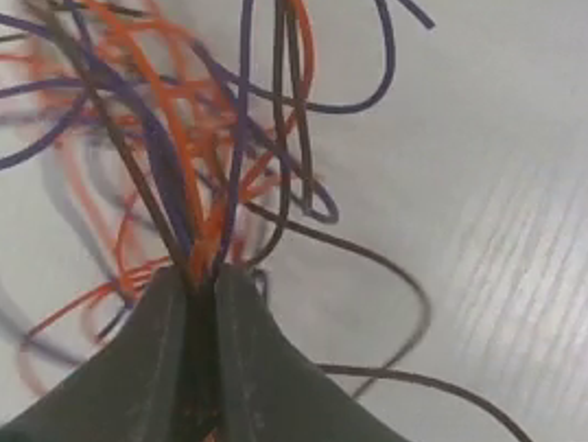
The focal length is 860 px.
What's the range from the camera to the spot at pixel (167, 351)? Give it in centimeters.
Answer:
about 10.4 cm
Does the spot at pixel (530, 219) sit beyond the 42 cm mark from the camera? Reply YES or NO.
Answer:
NO
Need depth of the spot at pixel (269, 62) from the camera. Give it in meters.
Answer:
about 0.289 m
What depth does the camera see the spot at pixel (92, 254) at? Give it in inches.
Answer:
about 11.7 in
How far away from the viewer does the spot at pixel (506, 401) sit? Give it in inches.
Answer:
about 11.1 in
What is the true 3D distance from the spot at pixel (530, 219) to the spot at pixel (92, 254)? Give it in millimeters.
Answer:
about 147 mm
